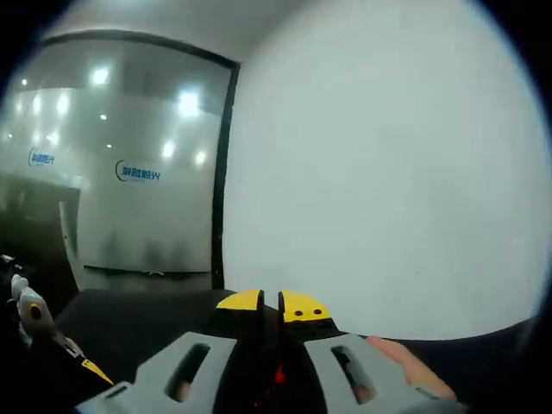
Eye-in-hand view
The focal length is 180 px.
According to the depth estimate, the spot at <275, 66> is 732 millimetres from the camera.
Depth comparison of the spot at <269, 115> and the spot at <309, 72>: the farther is the spot at <269, 115>.
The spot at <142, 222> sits 680 millimetres from the camera.
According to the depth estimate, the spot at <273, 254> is 590 millimetres from the camera.
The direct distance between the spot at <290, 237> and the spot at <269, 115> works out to 513 millimetres.
